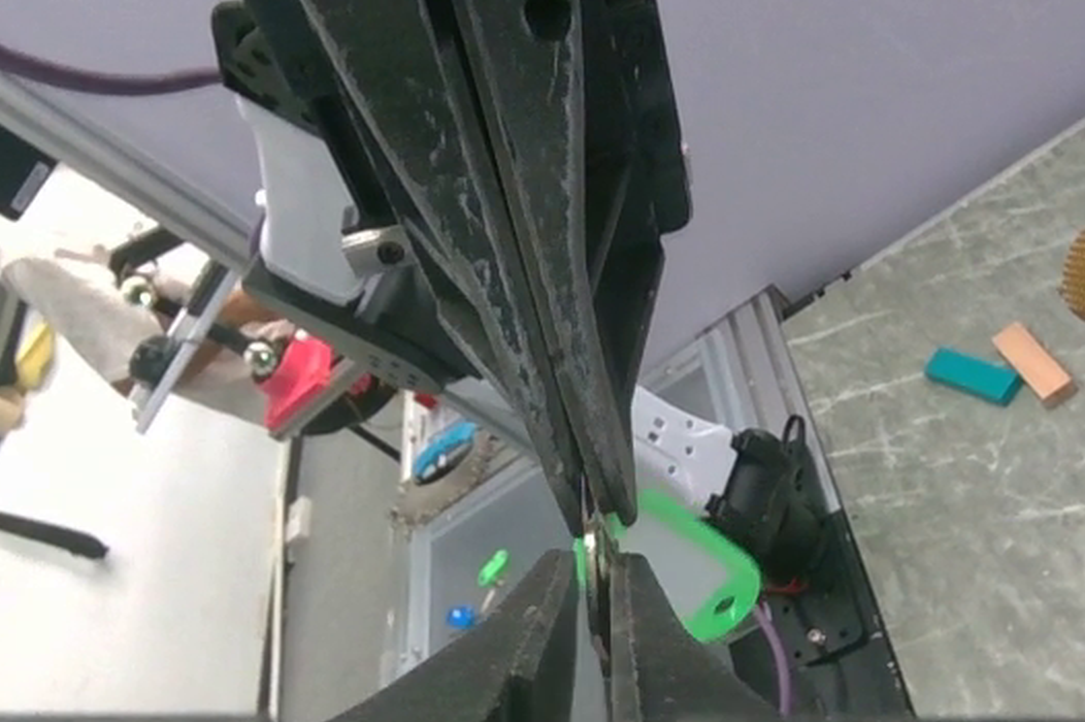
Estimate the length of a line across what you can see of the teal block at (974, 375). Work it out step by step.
True size ≈ 7.6 cm
Edge pixels: (928, 359), (1018, 391)
Size in the image = sqrt((1018 - 928)^2 + (391 - 359)^2) = 96 px
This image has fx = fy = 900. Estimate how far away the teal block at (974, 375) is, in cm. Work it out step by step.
Distance = focal length * true size / size in the image = 900 * 7.6 / 96 = 71.2 cm
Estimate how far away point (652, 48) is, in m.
0.179
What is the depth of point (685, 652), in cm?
9.9
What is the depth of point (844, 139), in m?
0.791
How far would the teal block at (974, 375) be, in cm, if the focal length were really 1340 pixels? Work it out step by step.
Distance = focal length * true size / size in the image = 1340 * 7.6 / 96 = 106.1 cm
